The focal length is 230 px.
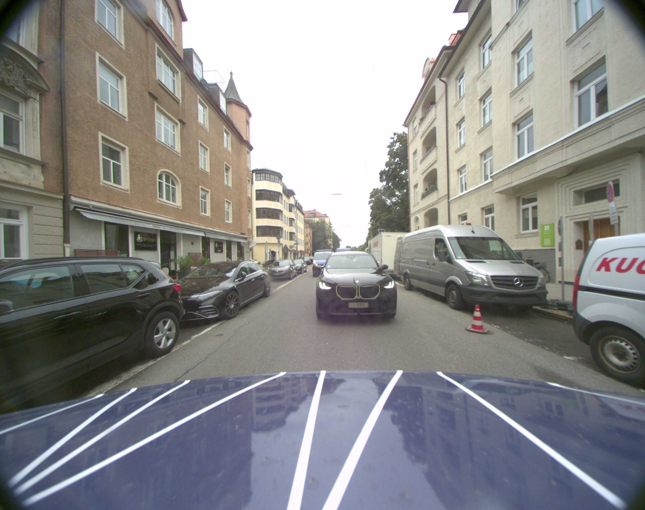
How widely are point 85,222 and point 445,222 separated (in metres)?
22.9

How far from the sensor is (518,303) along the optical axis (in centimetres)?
539

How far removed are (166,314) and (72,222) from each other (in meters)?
8.48

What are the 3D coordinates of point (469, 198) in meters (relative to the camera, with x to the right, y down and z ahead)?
(10.44, -4.24, 16.24)

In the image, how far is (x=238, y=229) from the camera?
22.9 metres

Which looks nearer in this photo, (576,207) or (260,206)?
(576,207)

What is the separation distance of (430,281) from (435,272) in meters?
0.50

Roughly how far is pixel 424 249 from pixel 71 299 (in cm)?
867

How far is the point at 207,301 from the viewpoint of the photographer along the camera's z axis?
17.4 ft

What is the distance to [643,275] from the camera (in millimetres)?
2494

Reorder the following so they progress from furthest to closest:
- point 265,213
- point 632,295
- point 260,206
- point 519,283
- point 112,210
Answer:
point 265,213, point 260,206, point 112,210, point 519,283, point 632,295

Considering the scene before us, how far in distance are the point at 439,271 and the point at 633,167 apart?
710cm

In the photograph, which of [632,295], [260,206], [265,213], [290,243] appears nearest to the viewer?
[632,295]

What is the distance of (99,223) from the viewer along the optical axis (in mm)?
9101

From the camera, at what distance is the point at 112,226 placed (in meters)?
11.8

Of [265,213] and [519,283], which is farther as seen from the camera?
[265,213]

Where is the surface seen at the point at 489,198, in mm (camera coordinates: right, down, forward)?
(10322, -3637, 14088)

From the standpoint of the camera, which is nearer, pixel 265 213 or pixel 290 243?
pixel 265 213

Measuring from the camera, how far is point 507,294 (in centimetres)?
533

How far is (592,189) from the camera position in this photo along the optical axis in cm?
854

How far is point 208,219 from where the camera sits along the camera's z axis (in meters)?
17.5

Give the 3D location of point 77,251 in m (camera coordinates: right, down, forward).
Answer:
(-9.35, -0.21, 8.59)

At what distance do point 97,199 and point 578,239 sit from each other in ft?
64.8
